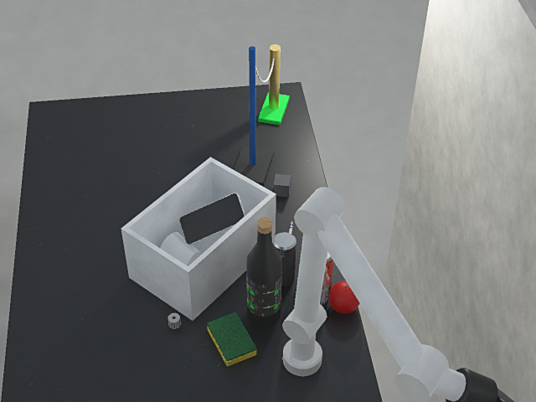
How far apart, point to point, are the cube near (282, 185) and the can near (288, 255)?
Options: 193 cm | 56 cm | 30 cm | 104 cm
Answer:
30 cm
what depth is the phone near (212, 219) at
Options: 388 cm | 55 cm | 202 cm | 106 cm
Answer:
202 cm
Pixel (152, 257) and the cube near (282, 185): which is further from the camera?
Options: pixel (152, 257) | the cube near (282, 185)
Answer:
the cube near (282, 185)
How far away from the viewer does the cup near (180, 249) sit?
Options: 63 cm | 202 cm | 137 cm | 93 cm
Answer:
202 cm
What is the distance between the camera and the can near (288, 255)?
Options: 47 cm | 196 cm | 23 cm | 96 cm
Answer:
196 cm
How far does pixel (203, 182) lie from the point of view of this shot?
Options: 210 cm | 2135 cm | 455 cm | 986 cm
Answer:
210 cm
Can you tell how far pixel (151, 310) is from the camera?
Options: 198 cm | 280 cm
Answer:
198 cm
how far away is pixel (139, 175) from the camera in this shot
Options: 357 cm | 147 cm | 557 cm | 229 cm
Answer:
229 cm
